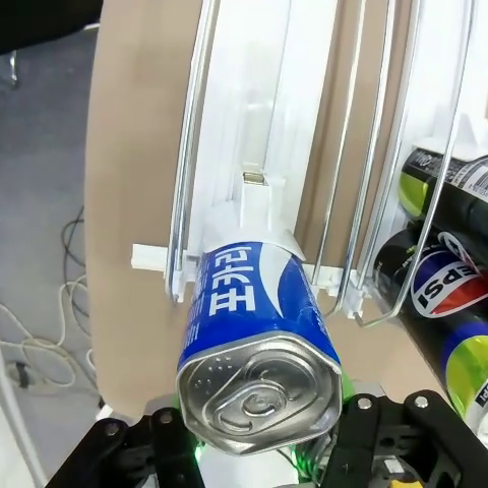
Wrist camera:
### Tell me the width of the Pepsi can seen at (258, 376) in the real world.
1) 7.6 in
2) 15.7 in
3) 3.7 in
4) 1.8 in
4)

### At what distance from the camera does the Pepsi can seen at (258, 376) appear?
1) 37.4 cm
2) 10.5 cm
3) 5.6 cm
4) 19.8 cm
2)

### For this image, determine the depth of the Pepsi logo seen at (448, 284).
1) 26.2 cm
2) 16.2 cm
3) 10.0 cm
2)

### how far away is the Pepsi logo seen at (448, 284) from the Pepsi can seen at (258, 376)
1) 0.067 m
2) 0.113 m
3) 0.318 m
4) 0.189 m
2)

